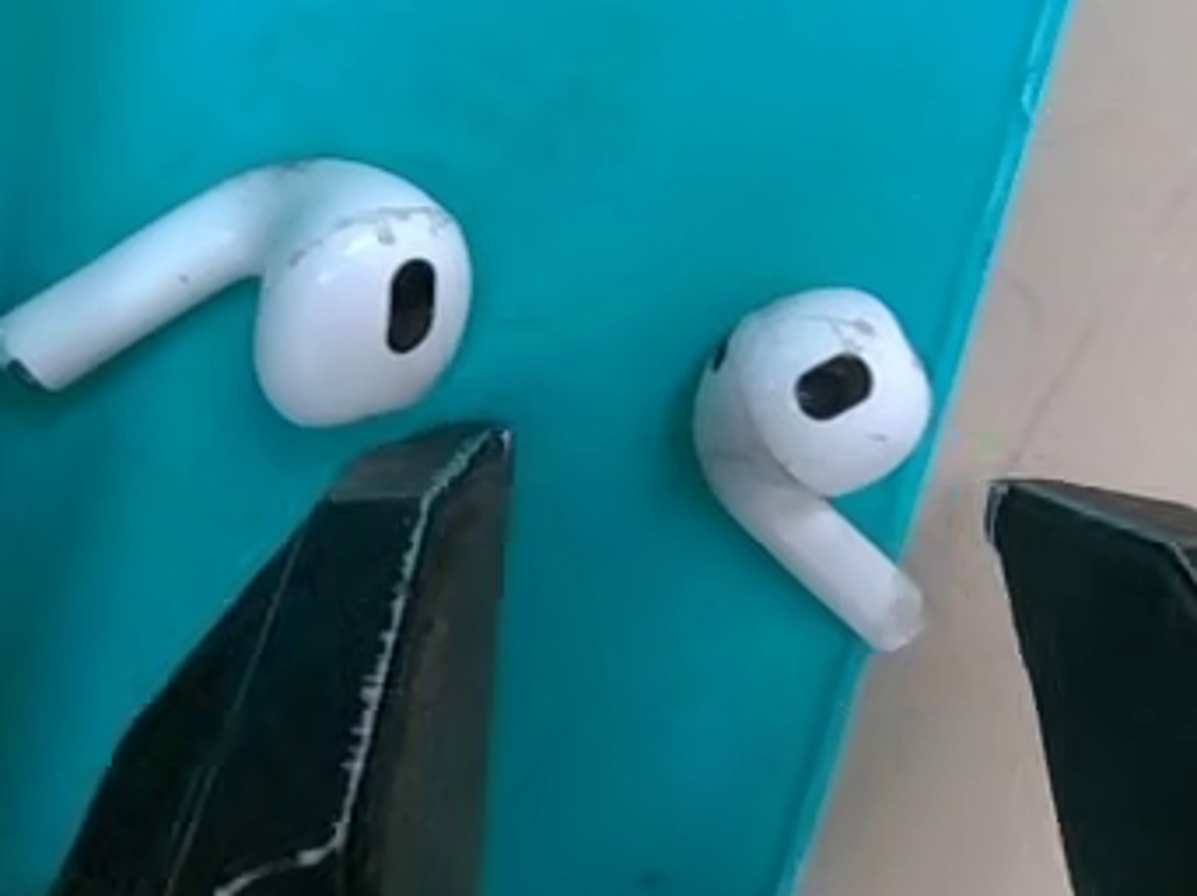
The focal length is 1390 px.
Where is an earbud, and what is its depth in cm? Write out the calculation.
Position in the image: (817, 393)
Edge pixels: (703, 465), (892, 471)
Span in the image = sqrt((892 - 703)^2 + (471 - 465)^2) = 189 px
Real span ≈ 1.5 cm
Depth = focal length * real span / span in the image = 1390 * 1.5 / 189 = 11.0 cm
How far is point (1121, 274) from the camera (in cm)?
11.8
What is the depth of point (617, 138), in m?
0.105
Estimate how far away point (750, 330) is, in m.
0.106
